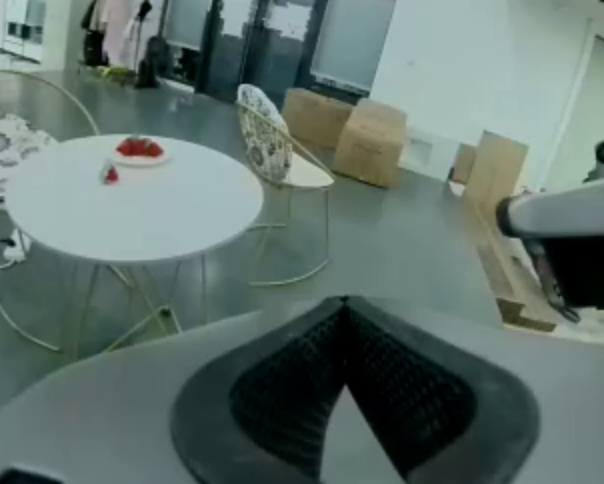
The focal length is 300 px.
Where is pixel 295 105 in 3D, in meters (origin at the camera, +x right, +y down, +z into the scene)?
(-0.103, -1.529, 3.172)

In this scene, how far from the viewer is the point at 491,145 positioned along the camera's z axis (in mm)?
3017

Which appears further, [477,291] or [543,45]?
[543,45]

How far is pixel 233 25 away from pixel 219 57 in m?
0.51

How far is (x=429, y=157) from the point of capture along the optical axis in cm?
327.2

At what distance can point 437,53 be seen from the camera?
273.4 cm

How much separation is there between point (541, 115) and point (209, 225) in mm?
3973

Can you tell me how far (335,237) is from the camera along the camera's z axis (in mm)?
1891

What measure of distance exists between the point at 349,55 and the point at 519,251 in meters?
3.04

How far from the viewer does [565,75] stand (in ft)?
7.83

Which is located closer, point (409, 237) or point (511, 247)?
point (409, 237)

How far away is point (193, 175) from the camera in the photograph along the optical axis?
0.63m

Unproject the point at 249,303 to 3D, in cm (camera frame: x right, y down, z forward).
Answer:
(-22.2, 26.0, 132.0)

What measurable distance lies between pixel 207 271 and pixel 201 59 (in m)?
3.77

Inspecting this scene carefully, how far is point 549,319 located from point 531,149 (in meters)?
2.31

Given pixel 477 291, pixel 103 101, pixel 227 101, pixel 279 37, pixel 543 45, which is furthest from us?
pixel 227 101

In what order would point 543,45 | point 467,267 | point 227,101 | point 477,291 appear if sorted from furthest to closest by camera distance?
point 227,101 > point 543,45 > point 467,267 > point 477,291

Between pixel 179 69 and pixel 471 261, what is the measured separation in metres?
4.62

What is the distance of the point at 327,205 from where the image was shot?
220.8 centimetres

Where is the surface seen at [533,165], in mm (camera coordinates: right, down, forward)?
(2867, -804, 3057)

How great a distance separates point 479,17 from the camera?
2375 mm

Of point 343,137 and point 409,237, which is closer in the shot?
point 409,237

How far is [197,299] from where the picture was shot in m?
1.26
